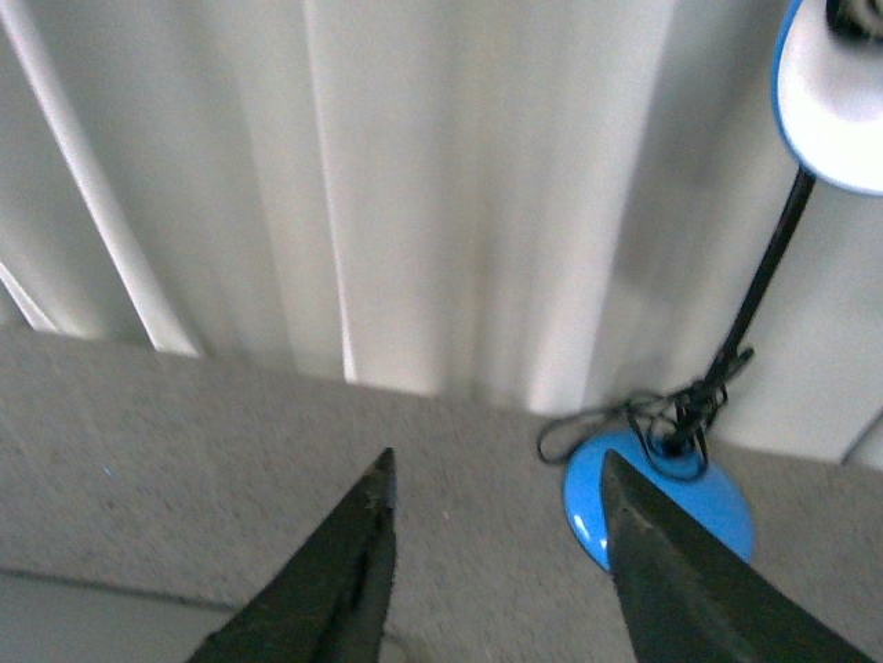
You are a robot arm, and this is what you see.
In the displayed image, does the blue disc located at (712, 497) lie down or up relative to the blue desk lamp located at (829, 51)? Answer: down
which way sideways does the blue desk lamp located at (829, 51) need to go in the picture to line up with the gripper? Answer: left
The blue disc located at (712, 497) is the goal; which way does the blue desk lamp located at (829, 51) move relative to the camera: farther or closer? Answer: farther
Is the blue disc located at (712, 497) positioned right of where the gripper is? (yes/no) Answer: yes
